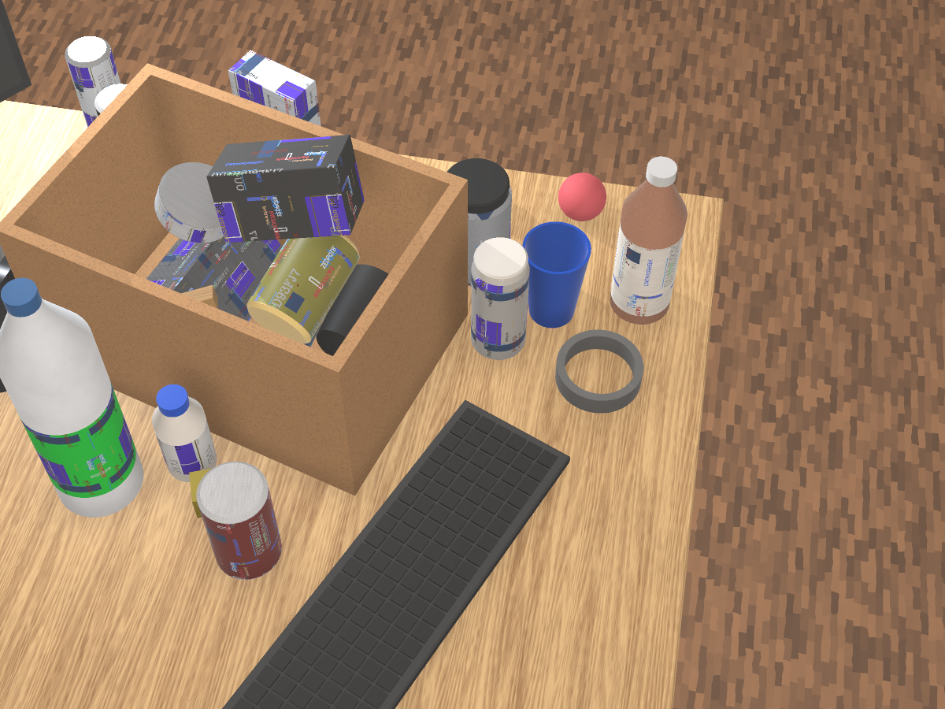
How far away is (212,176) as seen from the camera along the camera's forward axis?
4.268 ft

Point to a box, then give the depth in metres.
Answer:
[287, 189], 1.298 metres

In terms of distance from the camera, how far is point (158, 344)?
4.311 ft

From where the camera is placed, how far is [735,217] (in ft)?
9.340

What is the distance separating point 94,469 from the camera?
4.221 feet

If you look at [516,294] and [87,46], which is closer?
[516,294]

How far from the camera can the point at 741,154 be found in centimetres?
295.5

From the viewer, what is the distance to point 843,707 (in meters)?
2.216

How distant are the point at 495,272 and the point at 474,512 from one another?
0.794 feet

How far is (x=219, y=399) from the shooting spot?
1345 mm

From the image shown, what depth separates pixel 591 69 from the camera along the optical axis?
10.208 ft

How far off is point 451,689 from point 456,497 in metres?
0.196

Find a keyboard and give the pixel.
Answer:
(408, 571)

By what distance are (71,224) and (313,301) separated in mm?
272

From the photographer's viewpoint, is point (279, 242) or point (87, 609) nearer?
point (87, 609)

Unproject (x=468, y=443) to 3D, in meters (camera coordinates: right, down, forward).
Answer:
(-0.004, 0.092, 1.391)

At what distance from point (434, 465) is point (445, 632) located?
18.2cm

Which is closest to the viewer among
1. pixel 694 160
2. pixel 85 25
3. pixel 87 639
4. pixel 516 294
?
pixel 87 639

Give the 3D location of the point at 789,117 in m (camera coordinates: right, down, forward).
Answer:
(0.715, -0.534, 3.022)
